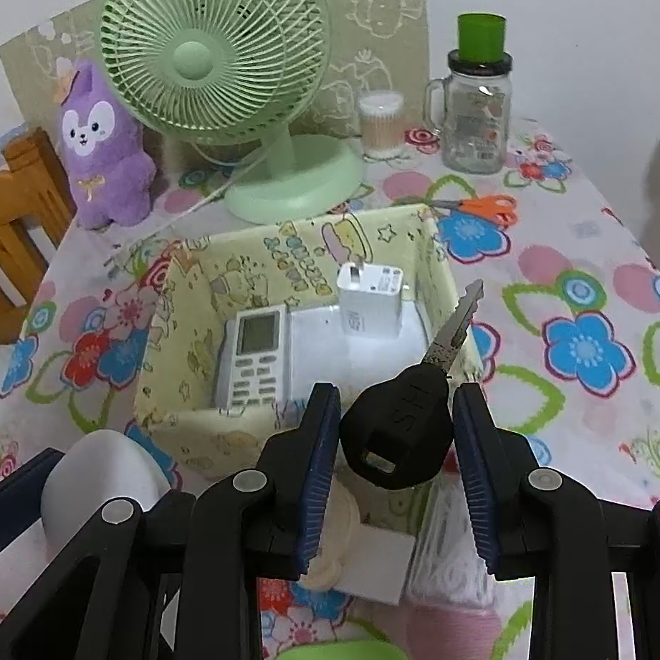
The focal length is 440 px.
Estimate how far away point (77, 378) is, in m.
0.342
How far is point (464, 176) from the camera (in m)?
0.515
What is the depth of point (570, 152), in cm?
69.1
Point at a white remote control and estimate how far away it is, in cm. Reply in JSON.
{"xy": [254, 361], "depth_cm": 31.8}
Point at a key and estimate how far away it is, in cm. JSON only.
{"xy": [400, 426], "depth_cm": 11.5}
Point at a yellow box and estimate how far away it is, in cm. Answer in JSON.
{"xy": [185, 297], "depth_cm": 30.0}
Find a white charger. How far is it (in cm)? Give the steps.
Location: (369, 300)
Edge pixels: (338, 297), (403, 304)
Span in pixels = √((403 − 338)² + (304 − 297)²) = 65 px
Actual span ≈ 4.7 cm
Depth = focal length × actual span / span in pixels = 440 × 4.7 / 65 = 31.8 cm
